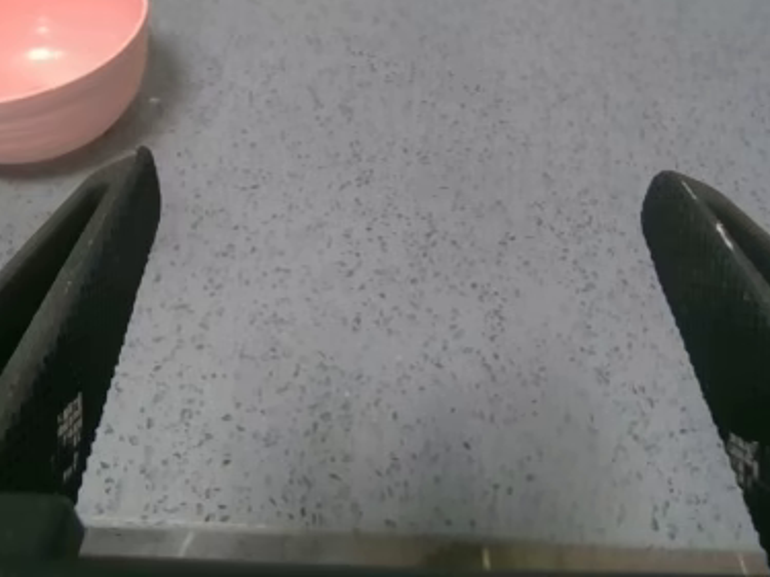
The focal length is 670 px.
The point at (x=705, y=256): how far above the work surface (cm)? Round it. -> 19 centimetres
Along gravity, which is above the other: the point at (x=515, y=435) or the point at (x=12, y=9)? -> the point at (x=12, y=9)
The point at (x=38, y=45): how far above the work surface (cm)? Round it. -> 2 centimetres
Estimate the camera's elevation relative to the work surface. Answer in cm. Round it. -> 26 centimetres
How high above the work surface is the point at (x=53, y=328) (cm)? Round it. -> 19 centimetres
